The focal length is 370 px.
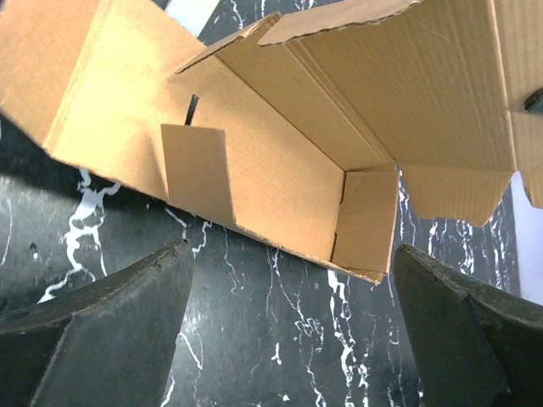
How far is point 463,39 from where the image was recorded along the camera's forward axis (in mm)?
156

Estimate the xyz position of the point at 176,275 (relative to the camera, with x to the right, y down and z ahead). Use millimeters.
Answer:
(-34, 26, 134)

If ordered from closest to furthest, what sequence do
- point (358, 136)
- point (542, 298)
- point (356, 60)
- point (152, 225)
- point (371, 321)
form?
point (356, 60), point (152, 225), point (358, 136), point (371, 321), point (542, 298)

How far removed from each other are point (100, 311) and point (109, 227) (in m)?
0.13

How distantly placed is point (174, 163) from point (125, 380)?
0.11 m

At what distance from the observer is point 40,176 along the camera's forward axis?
0.19 meters

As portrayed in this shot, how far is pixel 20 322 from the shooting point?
2.83 inches

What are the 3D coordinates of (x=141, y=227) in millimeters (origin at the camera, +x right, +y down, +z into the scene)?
(-74, 14, 215)

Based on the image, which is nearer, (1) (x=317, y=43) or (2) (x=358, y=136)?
(1) (x=317, y=43)

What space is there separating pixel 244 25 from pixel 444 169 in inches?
7.21

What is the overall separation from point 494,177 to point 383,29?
15.1cm

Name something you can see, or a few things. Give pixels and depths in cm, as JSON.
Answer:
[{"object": "box", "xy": [301, 127], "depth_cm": 26.8}]

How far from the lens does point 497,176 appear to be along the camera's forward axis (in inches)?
9.66

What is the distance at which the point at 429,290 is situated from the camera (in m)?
0.11

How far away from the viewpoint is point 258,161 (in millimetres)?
246

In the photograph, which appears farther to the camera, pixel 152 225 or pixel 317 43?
pixel 152 225

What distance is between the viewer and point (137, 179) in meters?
0.18

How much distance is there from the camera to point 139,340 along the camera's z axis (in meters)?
0.10
